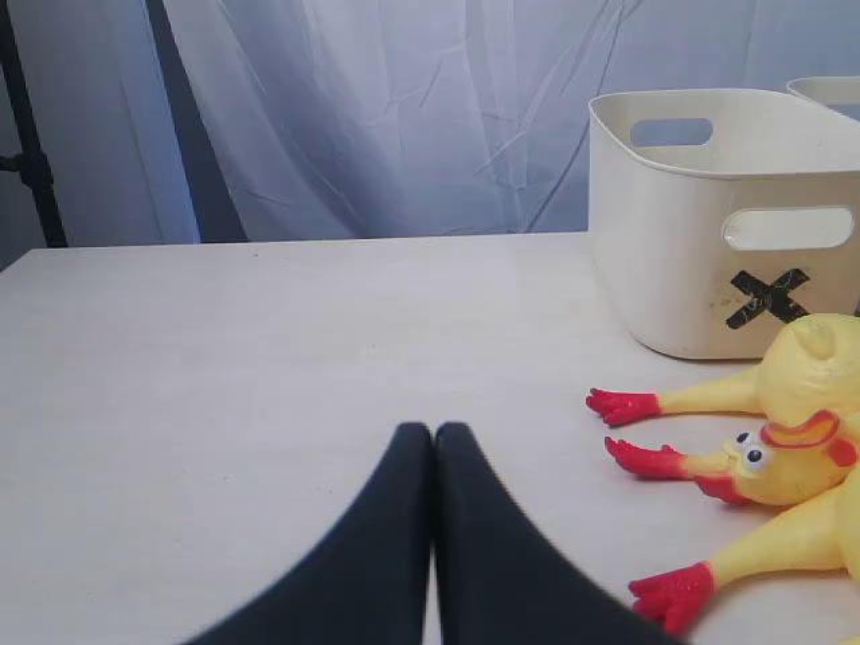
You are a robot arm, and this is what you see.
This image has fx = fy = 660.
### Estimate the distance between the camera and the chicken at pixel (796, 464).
332 mm

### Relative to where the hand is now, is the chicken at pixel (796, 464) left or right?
right

